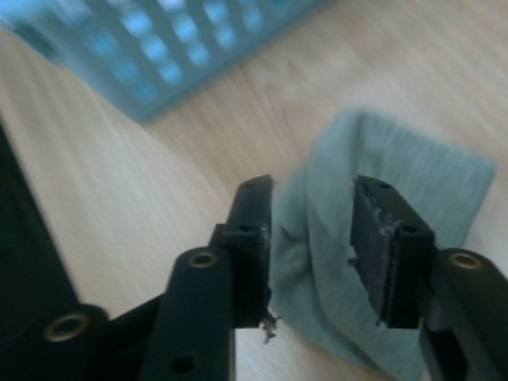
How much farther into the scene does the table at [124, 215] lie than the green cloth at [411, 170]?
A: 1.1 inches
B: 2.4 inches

A

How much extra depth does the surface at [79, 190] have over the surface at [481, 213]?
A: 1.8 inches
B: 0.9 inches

A

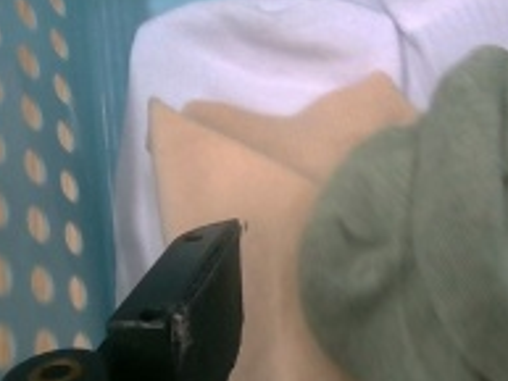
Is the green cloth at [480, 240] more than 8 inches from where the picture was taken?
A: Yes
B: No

B

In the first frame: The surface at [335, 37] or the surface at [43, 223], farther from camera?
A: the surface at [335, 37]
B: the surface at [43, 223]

B

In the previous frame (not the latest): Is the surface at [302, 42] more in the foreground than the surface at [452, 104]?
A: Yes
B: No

B

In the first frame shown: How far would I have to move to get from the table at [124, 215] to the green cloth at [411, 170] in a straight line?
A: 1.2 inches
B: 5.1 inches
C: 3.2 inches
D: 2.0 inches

B

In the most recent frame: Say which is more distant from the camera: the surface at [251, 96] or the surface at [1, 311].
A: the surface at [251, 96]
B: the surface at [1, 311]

A

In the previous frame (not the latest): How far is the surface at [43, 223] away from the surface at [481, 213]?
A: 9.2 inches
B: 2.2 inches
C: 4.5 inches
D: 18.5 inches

A

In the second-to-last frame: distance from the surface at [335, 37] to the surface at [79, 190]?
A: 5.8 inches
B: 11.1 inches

A

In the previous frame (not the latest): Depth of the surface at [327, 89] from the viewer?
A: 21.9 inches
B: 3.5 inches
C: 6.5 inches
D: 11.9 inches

C

